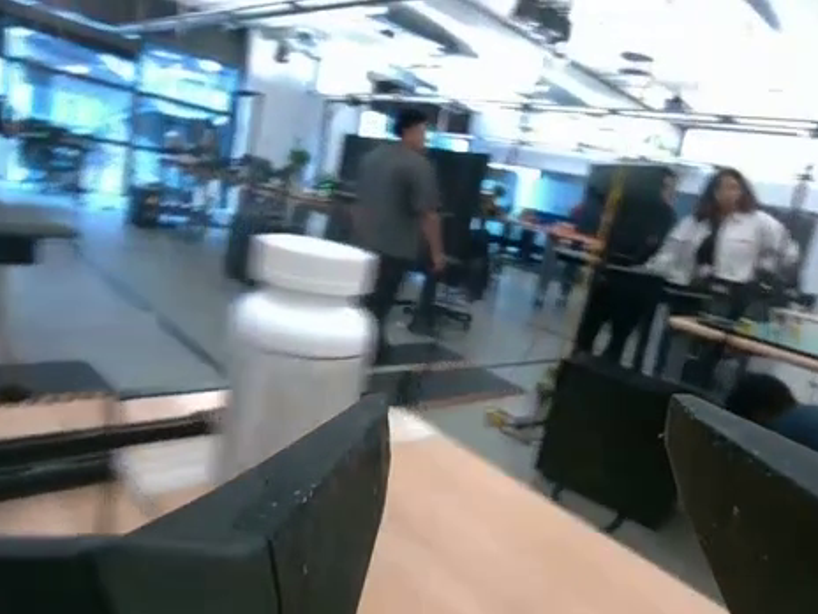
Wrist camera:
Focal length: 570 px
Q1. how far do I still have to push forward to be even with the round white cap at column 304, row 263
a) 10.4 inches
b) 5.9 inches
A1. b)

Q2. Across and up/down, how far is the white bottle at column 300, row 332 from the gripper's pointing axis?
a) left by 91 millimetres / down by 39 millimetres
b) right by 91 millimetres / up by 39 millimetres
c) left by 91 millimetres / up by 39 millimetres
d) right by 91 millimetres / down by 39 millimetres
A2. a)

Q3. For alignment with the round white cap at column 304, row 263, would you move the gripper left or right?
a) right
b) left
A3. b)

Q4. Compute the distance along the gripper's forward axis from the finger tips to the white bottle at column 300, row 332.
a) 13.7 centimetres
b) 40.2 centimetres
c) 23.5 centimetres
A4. a)

